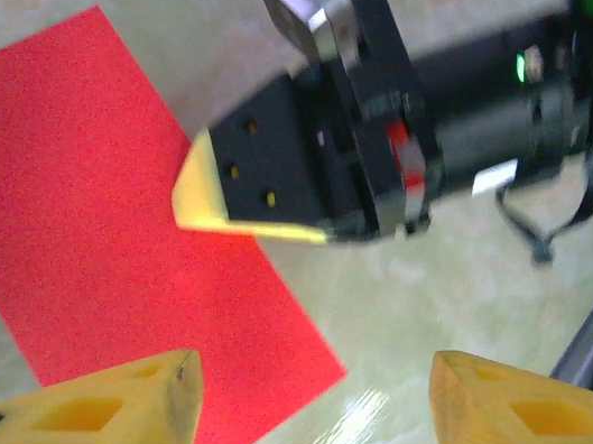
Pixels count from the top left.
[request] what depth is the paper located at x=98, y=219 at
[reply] 20.5 cm
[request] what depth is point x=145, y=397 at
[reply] 7.1 cm
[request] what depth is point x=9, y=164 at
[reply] 19.7 cm
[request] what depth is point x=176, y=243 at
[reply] 21.5 cm
